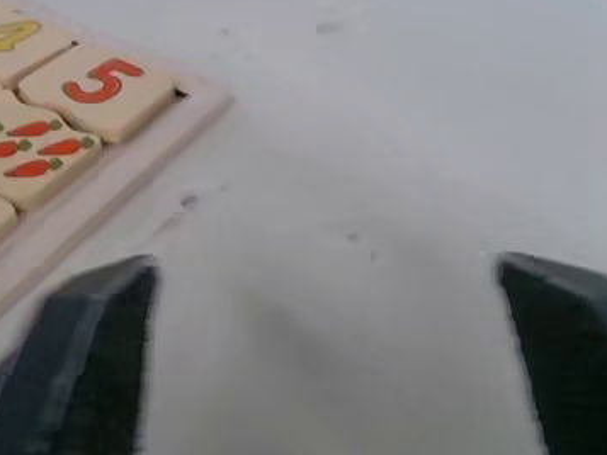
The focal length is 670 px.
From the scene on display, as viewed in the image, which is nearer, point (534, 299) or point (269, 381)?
point (534, 299)

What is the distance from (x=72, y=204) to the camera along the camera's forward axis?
153 millimetres

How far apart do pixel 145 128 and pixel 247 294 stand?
0.059m

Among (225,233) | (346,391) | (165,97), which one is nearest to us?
(346,391)

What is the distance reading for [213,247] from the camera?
0.496 ft

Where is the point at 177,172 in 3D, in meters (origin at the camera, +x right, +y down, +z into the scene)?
(-0.032, -0.014, 0.166)

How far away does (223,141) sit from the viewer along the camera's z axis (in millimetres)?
174

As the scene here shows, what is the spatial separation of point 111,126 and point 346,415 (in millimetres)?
97

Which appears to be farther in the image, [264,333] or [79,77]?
[79,77]

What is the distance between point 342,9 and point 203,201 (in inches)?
3.74

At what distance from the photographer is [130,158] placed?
16.6 cm

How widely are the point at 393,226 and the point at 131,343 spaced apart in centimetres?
8.6

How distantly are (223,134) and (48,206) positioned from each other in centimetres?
5.0

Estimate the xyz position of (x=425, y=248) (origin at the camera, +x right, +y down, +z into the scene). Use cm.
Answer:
(2.8, 0.5, 15.5)

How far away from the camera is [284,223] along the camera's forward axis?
0.158 m

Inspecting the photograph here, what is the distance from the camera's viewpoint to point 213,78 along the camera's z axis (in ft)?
0.629

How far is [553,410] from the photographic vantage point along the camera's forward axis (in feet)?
0.280

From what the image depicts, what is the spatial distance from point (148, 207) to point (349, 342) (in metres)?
0.058

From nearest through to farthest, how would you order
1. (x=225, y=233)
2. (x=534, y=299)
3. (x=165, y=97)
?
(x=534, y=299) → (x=225, y=233) → (x=165, y=97)

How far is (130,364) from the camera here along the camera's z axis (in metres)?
0.084

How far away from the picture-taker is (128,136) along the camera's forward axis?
6.73 inches

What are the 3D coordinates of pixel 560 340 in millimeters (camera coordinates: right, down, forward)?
(31, 14, 83)
